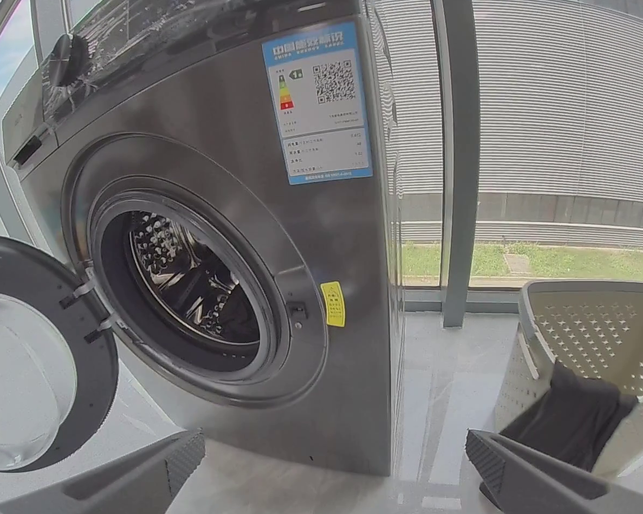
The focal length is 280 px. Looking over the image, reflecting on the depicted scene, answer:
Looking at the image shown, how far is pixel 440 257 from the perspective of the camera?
892 millimetres

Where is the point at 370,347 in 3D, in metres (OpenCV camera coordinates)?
(0.054, 0.099, 0.296)

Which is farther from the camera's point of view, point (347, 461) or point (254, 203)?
point (347, 461)

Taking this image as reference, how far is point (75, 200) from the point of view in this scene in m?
0.326

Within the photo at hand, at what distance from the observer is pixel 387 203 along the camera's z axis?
0.748 feet

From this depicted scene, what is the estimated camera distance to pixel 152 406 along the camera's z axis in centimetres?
74.6

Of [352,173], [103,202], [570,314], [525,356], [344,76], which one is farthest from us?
[570,314]

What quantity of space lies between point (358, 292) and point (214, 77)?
225 millimetres

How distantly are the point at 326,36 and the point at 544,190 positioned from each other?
0.837 m

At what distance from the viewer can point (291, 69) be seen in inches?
7.28

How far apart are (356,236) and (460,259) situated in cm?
62.0

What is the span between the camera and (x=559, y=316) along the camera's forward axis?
1.493 feet

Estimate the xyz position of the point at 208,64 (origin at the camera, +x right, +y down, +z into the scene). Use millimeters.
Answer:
(-89, -155, 194)

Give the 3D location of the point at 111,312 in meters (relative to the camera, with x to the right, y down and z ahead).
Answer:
(-0.393, 0.094, 0.444)

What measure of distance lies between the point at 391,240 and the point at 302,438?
1.368 ft

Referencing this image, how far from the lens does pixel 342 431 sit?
1.329 feet

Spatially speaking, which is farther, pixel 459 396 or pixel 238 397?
pixel 459 396

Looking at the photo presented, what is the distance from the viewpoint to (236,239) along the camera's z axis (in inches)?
11.22

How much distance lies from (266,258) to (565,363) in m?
0.699

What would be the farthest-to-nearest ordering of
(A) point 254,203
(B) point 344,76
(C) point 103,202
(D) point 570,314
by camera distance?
(D) point 570,314 > (C) point 103,202 > (A) point 254,203 > (B) point 344,76

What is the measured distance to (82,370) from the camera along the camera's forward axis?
39.6 cm

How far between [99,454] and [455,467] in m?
0.995

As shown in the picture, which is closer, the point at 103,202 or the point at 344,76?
the point at 344,76
